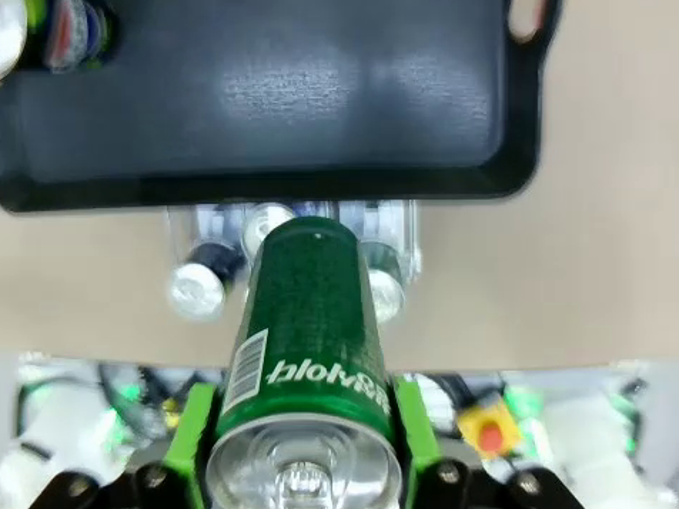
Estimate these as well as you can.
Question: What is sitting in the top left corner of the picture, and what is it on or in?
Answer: A dark can with colourful markings is in the black tray.

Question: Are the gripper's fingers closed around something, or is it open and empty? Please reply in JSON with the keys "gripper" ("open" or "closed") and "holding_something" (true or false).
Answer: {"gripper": "closed", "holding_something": true}

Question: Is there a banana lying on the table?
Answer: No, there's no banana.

Question: How do the can at (307, 364) and the tray at (258, 76) compare, which is closer to the camera?
Answer: The can.

